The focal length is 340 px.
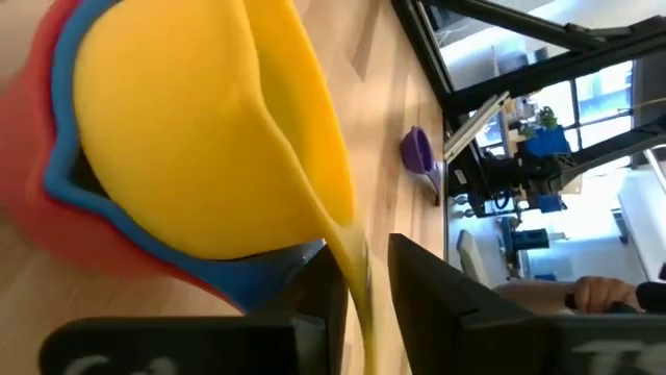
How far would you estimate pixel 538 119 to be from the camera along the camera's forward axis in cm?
336.7

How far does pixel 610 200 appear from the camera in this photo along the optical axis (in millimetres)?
3495

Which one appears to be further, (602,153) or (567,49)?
(602,153)

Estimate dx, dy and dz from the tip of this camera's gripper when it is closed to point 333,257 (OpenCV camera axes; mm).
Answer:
(-11, -2, -23)

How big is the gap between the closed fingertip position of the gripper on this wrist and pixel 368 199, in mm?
180

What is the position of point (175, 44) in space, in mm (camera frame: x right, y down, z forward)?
(-33, -30, 69)

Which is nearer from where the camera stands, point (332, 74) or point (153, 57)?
point (153, 57)

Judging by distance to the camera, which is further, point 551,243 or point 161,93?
point 551,243

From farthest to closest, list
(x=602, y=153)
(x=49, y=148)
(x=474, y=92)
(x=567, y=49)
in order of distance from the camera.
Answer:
(x=602, y=153) > (x=474, y=92) > (x=567, y=49) > (x=49, y=148)

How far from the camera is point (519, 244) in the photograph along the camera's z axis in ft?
12.719

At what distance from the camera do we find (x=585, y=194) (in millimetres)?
3641

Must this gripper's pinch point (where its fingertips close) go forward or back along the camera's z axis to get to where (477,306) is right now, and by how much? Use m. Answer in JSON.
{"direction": "back", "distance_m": 0.048}

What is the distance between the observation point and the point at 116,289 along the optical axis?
0.115 metres

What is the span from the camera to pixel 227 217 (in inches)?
3.05

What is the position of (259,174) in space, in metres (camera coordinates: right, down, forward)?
(-0.016, -0.003, 0.069)

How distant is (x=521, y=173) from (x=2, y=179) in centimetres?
76.4

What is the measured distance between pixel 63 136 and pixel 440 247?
1.337 feet

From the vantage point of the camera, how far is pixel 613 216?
3.442m

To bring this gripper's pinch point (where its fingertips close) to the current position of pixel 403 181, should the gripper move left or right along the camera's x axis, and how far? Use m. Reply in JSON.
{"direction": "right", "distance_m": 0.062}

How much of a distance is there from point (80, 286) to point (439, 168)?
46.9 centimetres

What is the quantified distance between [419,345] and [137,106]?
0.271 ft

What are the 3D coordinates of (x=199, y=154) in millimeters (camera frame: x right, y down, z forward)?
(-29, -8, 70)

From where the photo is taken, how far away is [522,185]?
0.696 m

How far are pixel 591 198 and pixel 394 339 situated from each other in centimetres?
427.7

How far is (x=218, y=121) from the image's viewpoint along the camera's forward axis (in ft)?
0.216

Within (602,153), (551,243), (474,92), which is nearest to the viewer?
(474,92)

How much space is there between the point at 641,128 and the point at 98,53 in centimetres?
82.1
